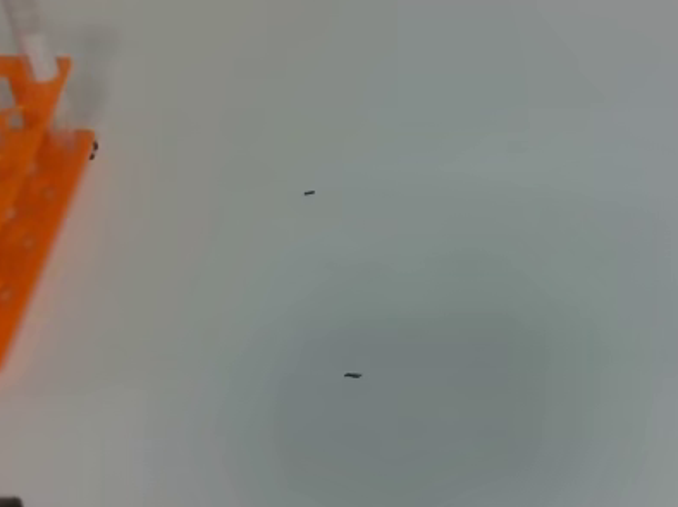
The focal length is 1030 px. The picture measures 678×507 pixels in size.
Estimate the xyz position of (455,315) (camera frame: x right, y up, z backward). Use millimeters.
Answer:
(54, -29, -482)

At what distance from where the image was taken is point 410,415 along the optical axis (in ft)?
1.456

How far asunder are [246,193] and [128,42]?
16.4 centimetres

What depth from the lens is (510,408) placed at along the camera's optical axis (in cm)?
44.3

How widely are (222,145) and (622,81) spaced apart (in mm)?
232

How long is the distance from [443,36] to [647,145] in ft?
0.499

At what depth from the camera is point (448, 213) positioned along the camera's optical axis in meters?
0.531

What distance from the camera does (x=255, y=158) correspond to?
0.571 metres

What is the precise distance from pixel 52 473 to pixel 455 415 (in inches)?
6.71

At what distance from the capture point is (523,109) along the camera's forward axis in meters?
0.587

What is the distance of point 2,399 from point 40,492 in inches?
2.18

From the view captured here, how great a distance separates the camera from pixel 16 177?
1.617ft

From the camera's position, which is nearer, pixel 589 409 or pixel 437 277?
pixel 589 409

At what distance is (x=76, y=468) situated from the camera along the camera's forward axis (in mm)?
438

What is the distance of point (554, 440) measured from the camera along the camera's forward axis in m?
0.429

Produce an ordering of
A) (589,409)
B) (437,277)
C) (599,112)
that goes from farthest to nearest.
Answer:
(599,112), (437,277), (589,409)

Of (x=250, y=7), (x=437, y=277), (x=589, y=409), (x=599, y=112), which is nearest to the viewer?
(x=589, y=409)

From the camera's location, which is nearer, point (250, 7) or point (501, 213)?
point (501, 213)

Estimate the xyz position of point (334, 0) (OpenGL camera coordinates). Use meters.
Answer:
(-0.002, 0.161, -0.677)

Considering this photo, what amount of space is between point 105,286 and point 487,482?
21.2 cm

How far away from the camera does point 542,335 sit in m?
0.470

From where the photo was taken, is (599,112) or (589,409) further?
(599,112)

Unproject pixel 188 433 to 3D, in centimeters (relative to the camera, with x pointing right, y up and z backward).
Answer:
(-6.5, -7.8, -44.6)
